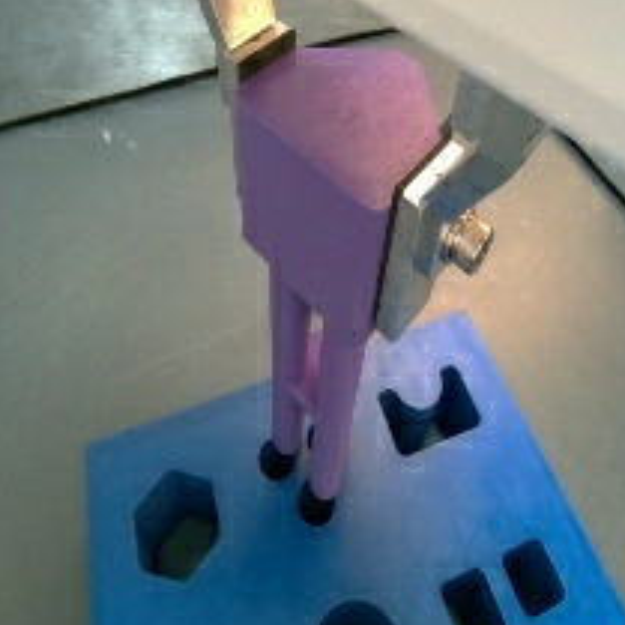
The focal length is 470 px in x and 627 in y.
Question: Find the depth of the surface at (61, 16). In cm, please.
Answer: Its depth is about 44.5 centimeters.

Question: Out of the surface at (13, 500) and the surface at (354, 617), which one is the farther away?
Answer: The surface at (13, 500) is the more distant one.

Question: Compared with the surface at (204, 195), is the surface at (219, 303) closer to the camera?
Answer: yes

